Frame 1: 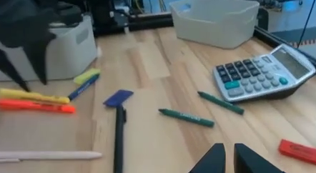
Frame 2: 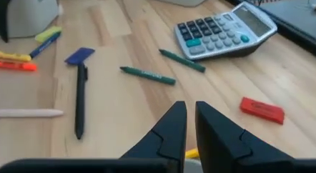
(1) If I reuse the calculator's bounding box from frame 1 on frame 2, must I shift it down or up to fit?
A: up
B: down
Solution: A: up
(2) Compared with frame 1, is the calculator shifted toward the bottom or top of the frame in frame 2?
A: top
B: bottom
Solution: A: top
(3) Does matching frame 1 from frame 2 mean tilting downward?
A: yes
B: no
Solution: B: no
